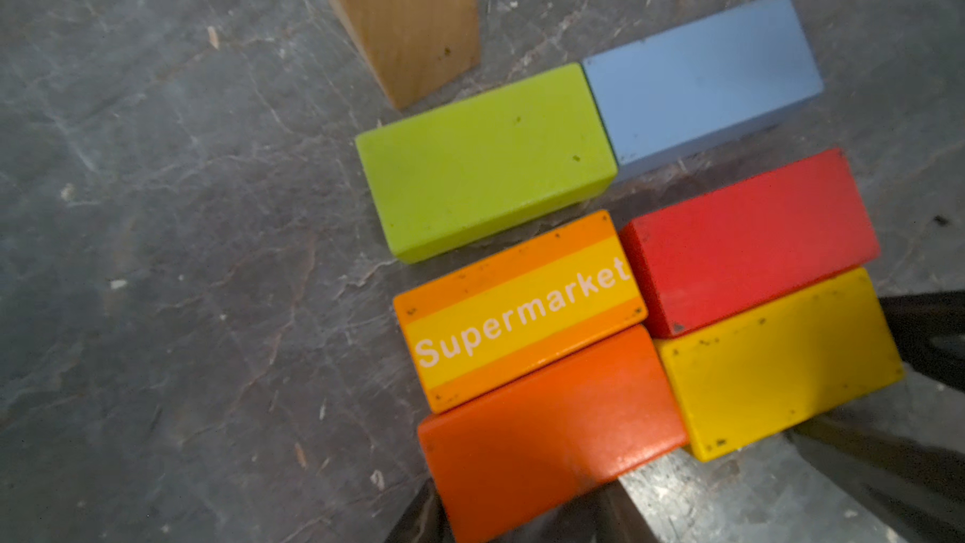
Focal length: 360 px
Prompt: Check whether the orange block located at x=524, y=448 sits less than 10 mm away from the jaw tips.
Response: No.

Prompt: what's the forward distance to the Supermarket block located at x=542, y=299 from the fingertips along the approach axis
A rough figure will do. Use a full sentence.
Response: Looking down the gripper's axis, the fingertips are behind the Supermarket block located at x=542, y=299 by 16 mm.

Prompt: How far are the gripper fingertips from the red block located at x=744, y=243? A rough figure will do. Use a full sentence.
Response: The gap from the gripper tips to the red block located at x=744, y=243 is around 87 mm.

